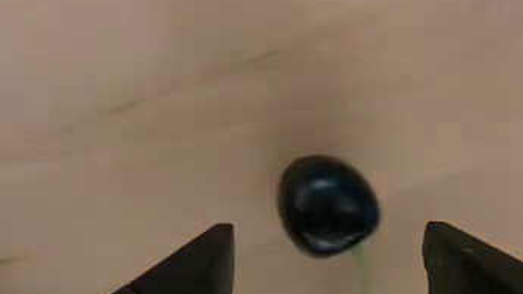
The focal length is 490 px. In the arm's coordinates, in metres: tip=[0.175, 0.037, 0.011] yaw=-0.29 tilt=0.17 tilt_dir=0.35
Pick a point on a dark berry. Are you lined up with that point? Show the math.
Dark berry: at (329, 202)
Spot straight below the gripper: (310, 232)
Error right in the picture ≈ 0.004 m
Error up in the picture ≈ 0.007 m
Picture right, in the arm's axes = (cos(yaw), sin(yaw)) = (cos(-0.29), sin(-0.29)) = (0.958, -0.286)
Picture up, in the arm's axes = (-sin(yaw), cos(yaw)) = (0.286, 0.958)
Move = error right × picture right + error up × picture up = 0.004 × (0.958, -0.286) + 0.007 × (0.286, 0.958) = (0.006, 0.006) m
Target = tip + move = (0.175, 0.037) + (0.006, 0.006) = (0.181, 0.043) m
Length of the move = √(0.006² + 0.006²) = 0.008 m
Lined up (within 0.02 m)? 0.008 < 0.02, so yes
